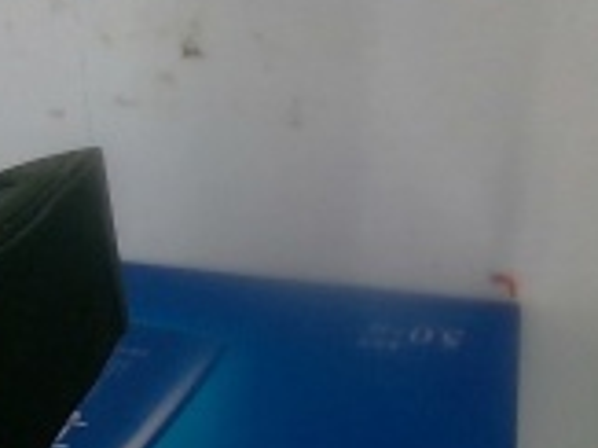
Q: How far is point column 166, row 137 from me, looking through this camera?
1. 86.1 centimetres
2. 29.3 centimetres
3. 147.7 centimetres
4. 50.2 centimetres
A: 2. 29.3 centimetres
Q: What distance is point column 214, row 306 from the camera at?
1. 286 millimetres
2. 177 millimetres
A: 1. 286 millimetres
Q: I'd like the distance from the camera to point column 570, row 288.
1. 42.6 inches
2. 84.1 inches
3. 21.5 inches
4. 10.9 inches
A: 4. 10.9 inches
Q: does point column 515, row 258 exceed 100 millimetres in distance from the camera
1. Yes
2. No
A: 1. Yes
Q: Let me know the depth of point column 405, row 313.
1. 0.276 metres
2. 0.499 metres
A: 1. 0.276 metres
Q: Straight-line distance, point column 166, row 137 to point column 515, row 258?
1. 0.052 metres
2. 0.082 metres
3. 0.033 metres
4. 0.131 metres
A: 4. 0.131 metres
